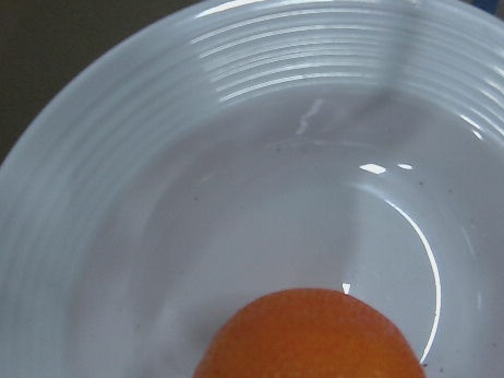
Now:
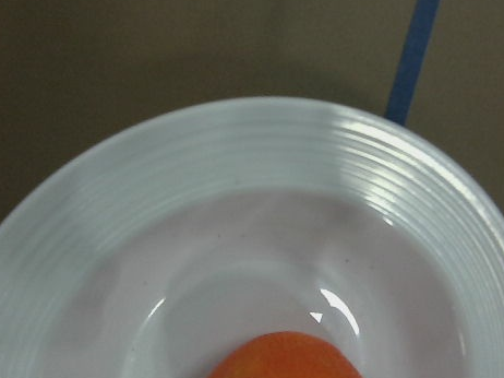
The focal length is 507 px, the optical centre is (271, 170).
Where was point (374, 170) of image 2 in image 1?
[464, 69]
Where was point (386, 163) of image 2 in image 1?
[479, 60]
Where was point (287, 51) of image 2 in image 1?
out of view
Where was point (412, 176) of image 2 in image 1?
out of view
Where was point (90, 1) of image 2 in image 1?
out of view
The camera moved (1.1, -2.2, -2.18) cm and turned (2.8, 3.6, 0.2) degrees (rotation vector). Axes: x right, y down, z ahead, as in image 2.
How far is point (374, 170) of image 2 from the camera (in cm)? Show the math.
In image 1: (464, 69)
Lens distortion: small
Corrected for the turn = (464, 69) rotated by (-2.8, -3.6, -0.2) degrees = (427, 96)
Disparity in y = 96 - 170 = -74 px
Pixels from centre = 96 - 170 = -74 px
Depth = (focal length * move down - pixels from centre * move ahead) / disparity = (507 * (-2.2) - (-74) * (-2.18)) / (-74) = (-1115.4 - 161.32) / (-74) = -1276.72 / (-74) = 17.3 cm
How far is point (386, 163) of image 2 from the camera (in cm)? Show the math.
In image 1: (479, 60)
Lens distortion: small
Corrected for the turn = (479, 60) rotated by (-2.8, -3.6, -0.2) degrees = (441, 87)
Disparity in y = 87 - 163 = -76 px
Pixels from centre = 87 - 170 = -83 px
Depth = (focal length * move down - pixels from centre * move ahead) / disparity = (507 * (-2.2) - (-83) * (-2.18)) / (-76) = (-1115.4 - 180.94) / (-76) = -1296.34 / (-76) = 17.1 cm
